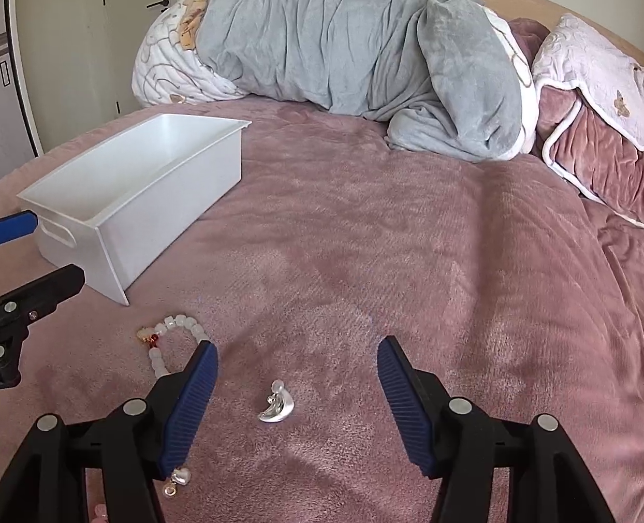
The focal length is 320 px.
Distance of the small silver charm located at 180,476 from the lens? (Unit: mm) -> ~148 mm.
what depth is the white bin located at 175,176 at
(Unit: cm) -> ~30.9 cm.
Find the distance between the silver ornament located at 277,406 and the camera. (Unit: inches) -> ~7.4 in.
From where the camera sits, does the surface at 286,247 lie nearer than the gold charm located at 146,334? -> No.
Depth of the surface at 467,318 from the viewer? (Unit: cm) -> ~25.4 cm.
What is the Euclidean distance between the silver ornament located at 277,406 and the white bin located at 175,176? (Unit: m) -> ~0.256 m.
